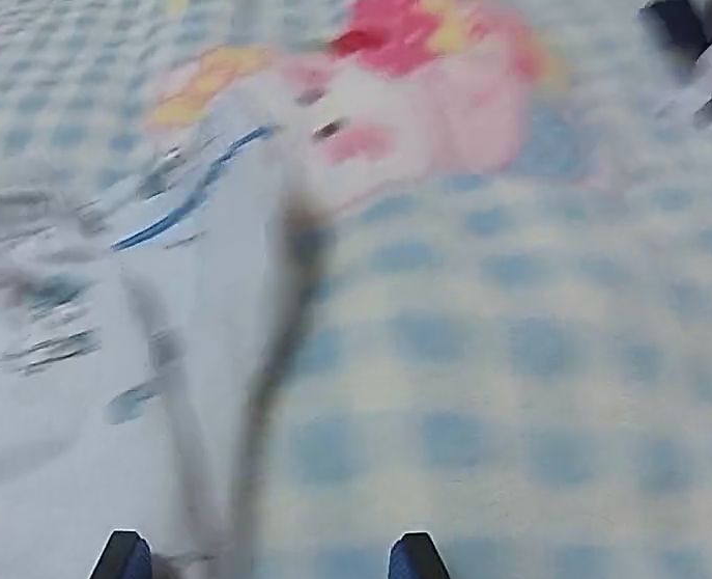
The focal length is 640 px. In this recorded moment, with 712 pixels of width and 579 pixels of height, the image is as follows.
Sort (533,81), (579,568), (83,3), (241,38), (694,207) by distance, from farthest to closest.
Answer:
(83,3) > (241,38) > (533,81) > (694,207) > (579,568)

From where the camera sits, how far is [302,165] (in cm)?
24.1

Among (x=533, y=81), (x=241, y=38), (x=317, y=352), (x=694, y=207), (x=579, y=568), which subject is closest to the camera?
(x=579, y=568)

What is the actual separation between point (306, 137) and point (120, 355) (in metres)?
0.135

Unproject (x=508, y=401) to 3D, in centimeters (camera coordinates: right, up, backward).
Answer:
(3.7, -2.6, -14.9)

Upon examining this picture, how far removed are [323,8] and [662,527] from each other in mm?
327

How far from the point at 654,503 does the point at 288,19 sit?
0.317 m

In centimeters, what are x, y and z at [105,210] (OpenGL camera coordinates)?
(-9.0, 3.1, -21.9)

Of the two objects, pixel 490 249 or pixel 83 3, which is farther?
pixel 83 3

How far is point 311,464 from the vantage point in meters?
0.142

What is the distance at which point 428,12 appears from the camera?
1.056 ft

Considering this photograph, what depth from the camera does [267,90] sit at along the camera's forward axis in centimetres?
29.2

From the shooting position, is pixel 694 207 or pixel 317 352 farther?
pixel 694 207

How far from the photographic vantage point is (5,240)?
192 millimetres

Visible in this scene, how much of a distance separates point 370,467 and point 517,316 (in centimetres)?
5.7

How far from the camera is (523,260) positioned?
0.590 feet

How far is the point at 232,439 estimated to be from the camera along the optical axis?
5.71 inches

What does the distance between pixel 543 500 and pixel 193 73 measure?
10.44 inches

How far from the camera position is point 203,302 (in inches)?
6.66

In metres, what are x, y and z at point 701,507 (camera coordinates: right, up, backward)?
(0.090, -0.051, -0.138)

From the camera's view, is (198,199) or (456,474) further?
(198,199)

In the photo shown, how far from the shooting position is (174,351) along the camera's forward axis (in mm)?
157
